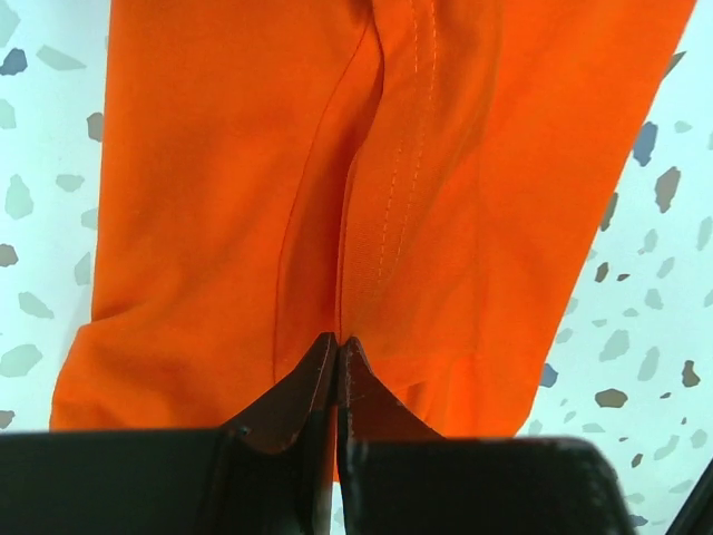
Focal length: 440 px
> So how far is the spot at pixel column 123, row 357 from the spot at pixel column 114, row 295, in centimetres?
The distance is about 2.4 cm.
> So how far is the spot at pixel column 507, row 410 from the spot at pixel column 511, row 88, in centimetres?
The distance is about 15.0 cm.
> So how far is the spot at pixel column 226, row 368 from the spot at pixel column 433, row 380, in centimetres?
The distance is about 9.1 cm.
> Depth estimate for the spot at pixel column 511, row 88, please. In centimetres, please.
The spot at pixel column 511, row 88 sits about 17.5 cm away.
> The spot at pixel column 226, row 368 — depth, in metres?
0.180 m or so.
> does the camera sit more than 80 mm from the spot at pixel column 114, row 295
yes
